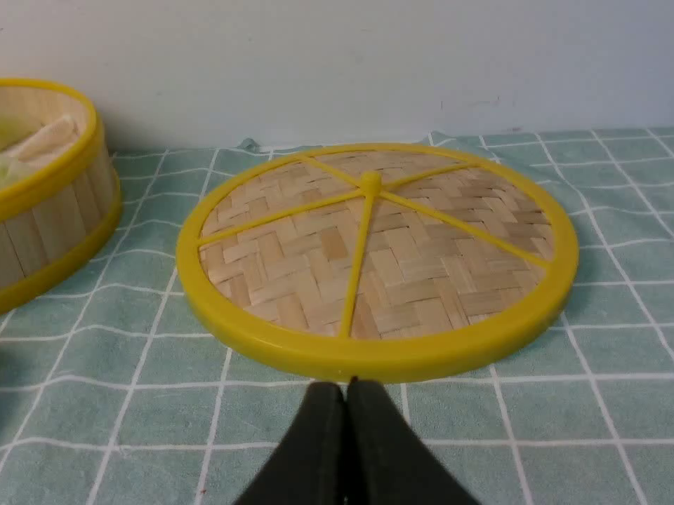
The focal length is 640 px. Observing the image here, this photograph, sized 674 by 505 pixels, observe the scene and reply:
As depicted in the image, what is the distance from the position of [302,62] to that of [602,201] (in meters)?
0.24

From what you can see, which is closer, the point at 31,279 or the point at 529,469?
the point at 529,469

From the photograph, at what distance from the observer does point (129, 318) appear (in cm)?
35.9

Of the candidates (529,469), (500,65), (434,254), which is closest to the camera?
(529,469)

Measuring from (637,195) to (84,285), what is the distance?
370 mm

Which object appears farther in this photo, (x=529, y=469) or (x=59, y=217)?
(x=59, y=217)

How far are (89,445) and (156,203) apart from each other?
0.22 metres

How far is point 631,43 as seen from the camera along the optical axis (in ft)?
1.62

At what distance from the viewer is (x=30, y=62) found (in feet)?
1.64

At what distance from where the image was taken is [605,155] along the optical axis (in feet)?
1.62

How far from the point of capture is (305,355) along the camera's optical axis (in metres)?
0.30

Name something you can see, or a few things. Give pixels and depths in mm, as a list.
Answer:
- basket (1,231): 355 mm

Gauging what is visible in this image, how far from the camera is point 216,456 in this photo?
28.1cm

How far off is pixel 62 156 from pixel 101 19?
149 millimetres

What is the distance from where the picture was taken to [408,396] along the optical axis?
0.30 m

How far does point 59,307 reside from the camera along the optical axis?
1.216 feet

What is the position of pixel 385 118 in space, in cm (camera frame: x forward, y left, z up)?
(53.3, -4.0, 11.2)

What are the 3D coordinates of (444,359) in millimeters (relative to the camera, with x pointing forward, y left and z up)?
(302, -51, -51)
